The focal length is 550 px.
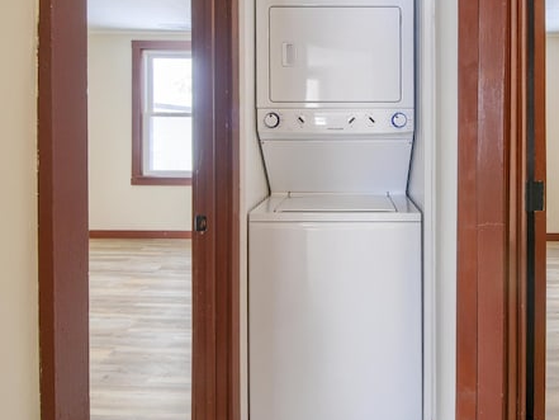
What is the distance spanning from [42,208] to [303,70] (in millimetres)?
1821

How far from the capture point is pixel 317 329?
2.21 meters

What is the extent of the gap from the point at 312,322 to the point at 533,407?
0.95 meters

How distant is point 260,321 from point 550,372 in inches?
65.0

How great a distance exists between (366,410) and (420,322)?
16.4 inches

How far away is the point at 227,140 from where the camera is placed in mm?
2025

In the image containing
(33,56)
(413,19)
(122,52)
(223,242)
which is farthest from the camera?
(122,52)

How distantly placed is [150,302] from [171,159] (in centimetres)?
261

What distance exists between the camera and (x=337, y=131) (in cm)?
244

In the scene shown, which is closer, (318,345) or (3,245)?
(3,245)

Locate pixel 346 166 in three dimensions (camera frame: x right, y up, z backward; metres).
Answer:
(0.33, 0.21, -2.64)

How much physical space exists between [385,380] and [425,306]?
0.34m

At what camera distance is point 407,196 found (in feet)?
8.87

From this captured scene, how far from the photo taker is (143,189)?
252 inches

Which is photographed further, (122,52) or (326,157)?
(122,52)

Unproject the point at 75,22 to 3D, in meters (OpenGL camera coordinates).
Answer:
(-0.29, 0.27, -0.80)

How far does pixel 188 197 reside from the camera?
20.9 feet

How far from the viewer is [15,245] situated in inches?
29.9

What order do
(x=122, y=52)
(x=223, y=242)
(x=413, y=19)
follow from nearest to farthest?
1. (x=223, y=242)
2. (x=413, y=19)
3. (x=122, y=52)

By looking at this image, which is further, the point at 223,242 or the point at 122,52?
the point at 122,52

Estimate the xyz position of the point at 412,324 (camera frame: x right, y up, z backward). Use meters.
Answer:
(0.53, -0.46, -2.18)

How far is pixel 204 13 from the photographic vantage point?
6.33 ft

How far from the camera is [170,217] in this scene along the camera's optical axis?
21.1 ft
